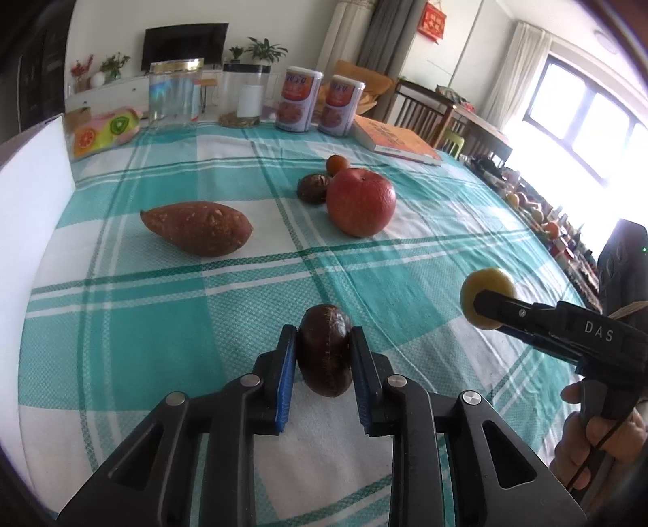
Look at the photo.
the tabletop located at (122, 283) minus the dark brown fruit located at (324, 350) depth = 31 mm.
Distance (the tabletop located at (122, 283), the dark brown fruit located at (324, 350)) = 150 mm.
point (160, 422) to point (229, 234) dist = 127 mm.
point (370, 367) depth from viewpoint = 89 mm.
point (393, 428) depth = 67 mm.
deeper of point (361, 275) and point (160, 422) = Point (361, 275).
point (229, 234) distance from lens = 159 mm.
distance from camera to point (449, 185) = 433 mm.
